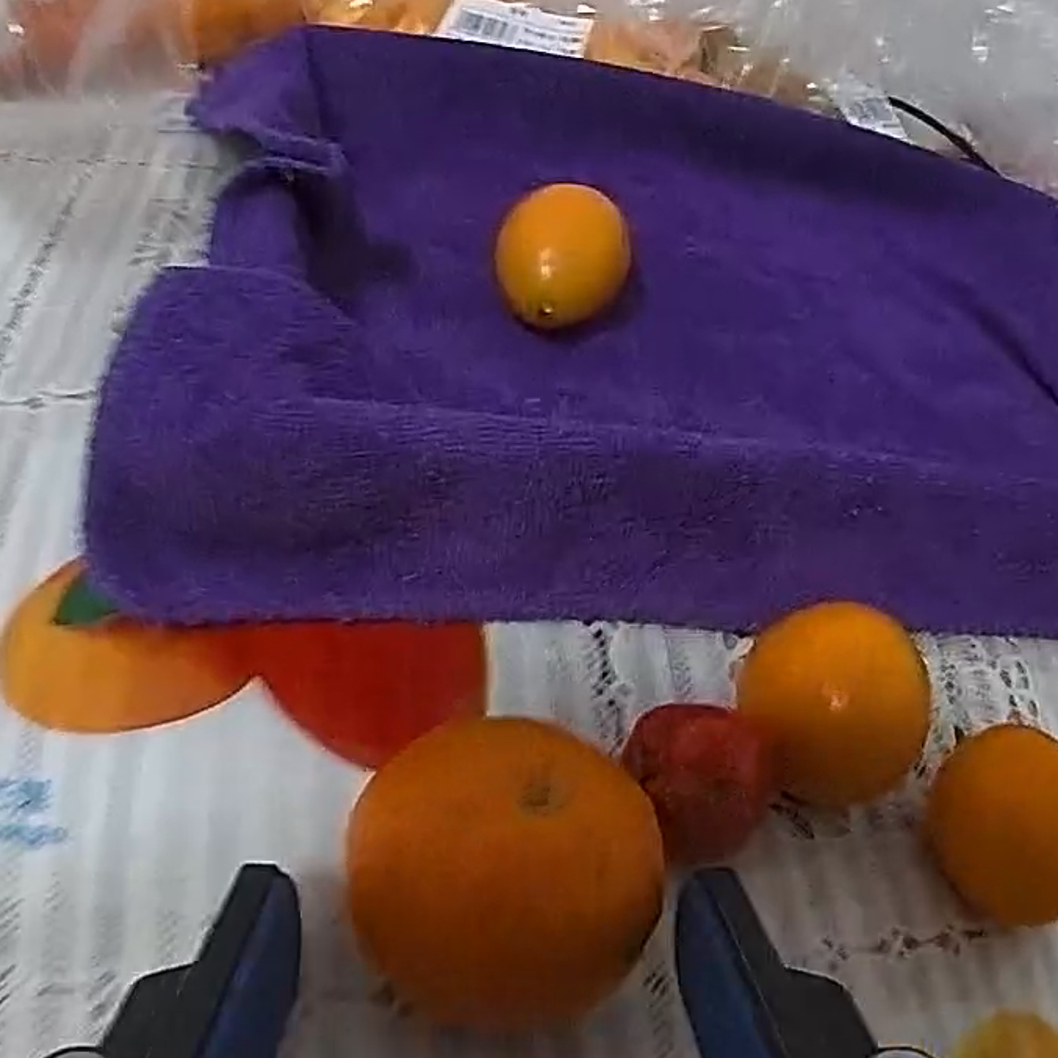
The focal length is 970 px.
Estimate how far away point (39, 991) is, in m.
0.114
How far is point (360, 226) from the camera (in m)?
0.236
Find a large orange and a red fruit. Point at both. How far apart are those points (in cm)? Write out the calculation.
Large orange: pixel (506, 869), depth ≈ 10.7 cm
Red fruit: pixel (706, 770), depth ≈ 13.5 cm
Difference across the image ≈ 3.0 cm
Depth difference = 13.5 − 10.7 = 2.8 cm
Straight-line distance = √(difference across the image² + depth difference²) = √(3.0² + 2.8²) = 4.1 cm
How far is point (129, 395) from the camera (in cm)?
13.5
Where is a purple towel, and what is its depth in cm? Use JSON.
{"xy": [863, 360], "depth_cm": 25.0}
